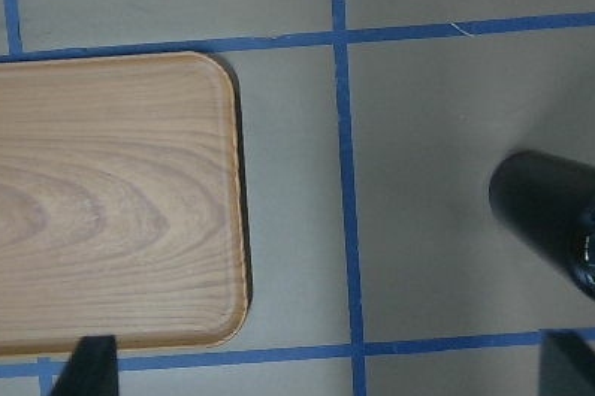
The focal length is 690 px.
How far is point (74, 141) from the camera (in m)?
0.53
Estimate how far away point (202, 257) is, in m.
0.53
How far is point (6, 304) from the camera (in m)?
0.53
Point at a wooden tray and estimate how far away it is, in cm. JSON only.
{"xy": [24, 208], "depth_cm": 52.9}
